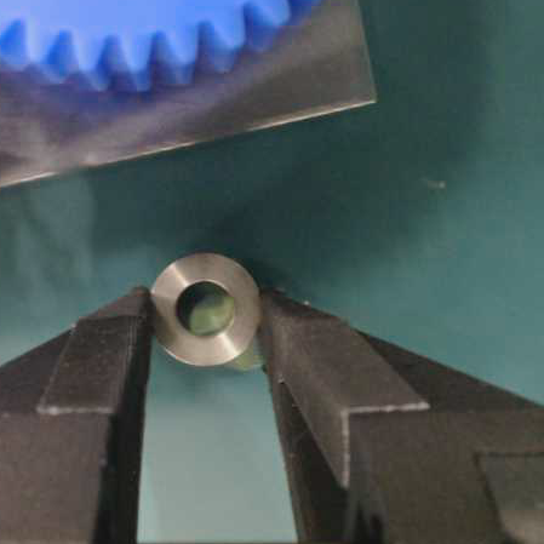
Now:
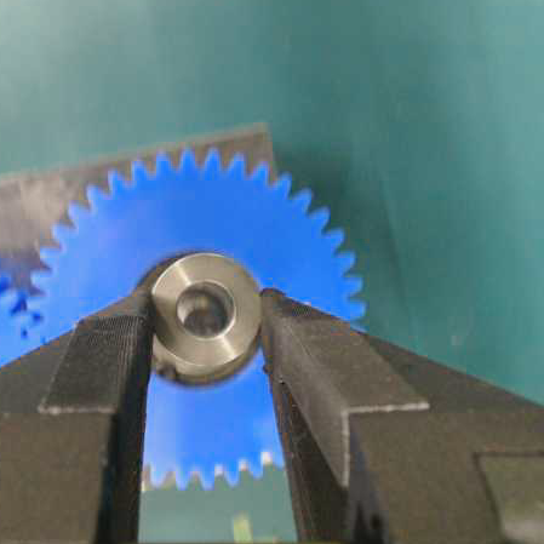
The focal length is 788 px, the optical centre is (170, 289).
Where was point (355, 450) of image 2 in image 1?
on the gripper
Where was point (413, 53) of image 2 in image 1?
out of view
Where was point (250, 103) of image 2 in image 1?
out of view
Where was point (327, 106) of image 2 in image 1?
out of view
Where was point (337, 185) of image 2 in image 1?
out of view
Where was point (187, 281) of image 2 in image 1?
moved
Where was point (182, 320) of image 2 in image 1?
moved
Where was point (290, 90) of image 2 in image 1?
out of view
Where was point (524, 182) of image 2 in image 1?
out of view
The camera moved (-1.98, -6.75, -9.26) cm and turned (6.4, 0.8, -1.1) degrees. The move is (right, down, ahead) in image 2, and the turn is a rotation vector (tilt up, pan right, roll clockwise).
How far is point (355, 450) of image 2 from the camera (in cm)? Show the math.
Same point in image 1: it moves with the camera, so can't triangulate
Depth by eye ~ 9.6 cm
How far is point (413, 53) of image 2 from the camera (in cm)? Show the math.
Same point in image 1: out of view, so can't triangulate
Depth by eye ~ 25.7 cm
